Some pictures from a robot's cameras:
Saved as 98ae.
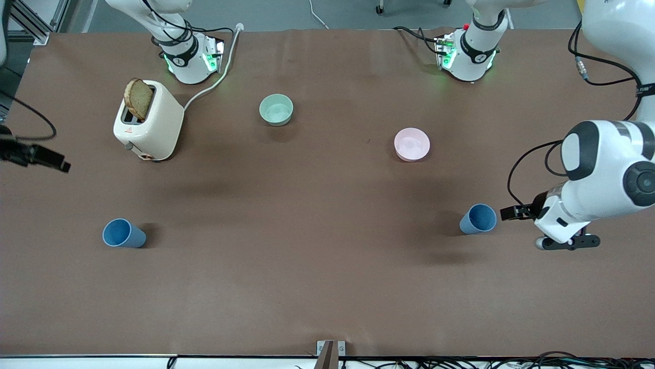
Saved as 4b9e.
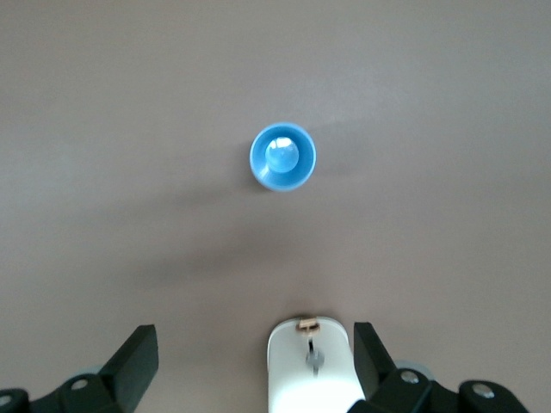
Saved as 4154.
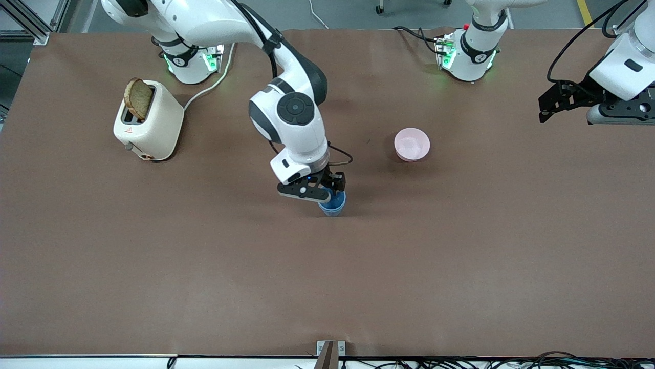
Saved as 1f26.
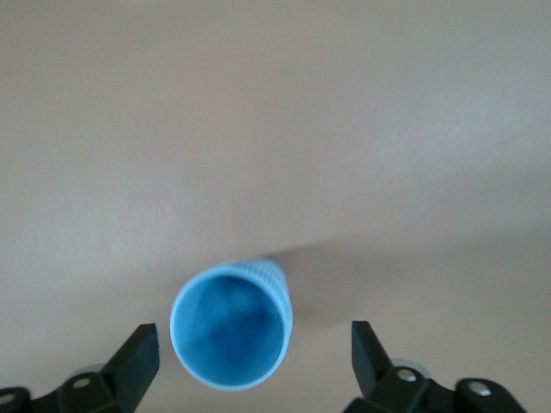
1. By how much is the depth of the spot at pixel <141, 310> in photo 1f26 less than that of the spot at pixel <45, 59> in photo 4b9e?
5.2 inches
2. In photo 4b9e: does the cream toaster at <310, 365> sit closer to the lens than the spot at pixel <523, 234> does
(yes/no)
yes
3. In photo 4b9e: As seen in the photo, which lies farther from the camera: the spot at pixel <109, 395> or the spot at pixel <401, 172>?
the spot at pixel <401, 172>
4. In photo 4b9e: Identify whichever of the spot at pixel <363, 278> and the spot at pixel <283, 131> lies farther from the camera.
the spot at pixel <363, 278>
